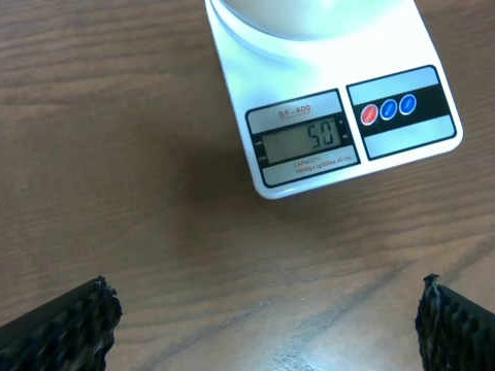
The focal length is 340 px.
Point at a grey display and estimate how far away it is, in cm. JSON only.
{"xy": [312, 137], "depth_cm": 22.7}
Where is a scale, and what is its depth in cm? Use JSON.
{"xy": [344, 107], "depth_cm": 23.0}
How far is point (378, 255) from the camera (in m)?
0.23
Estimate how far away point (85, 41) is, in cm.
26.1
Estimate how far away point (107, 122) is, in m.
0.25
